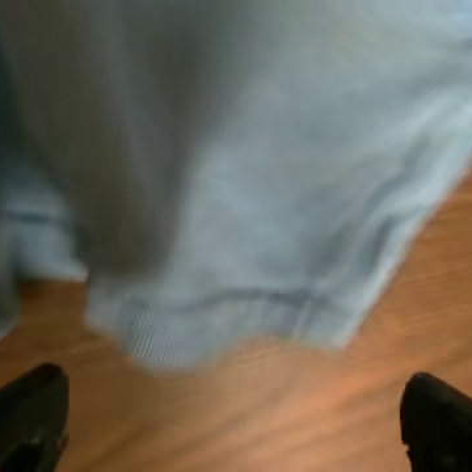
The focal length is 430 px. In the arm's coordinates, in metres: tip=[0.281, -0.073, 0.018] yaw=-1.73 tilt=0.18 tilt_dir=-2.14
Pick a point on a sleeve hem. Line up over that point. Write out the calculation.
Sleeve hem: at (210, 315)
Where the gripper would land: (218, 303)
Gap right in the image ≈ -0.002 m
Gap up in the image ≈ -0.003 m
Image right, in the arm's axes = (cos(yaw), sin(yaw)) = (cos(-1.73), sin(-1.73)) = (-0.159, -0.987)
Image up, in the arm's axes = (-sin(yaw), cos(yaw)) = (0.987, -0.159)
Move = gap right * image right + gap up * image up = -0.002 * (-0.159, -0.987) + (-0.003) * (0.987, -0.159) = (-0.003, 0.002) m
Target = tip + move = (0.281, -0.073) + (-0.003, 0.002) = (0.278, -0.071) m
Length of the move = sqrt((-0.003)^2 + 0.002^2) = 0.004 m
Already lined up (within 0.02 m)? 0.004 < 0.02, so yes
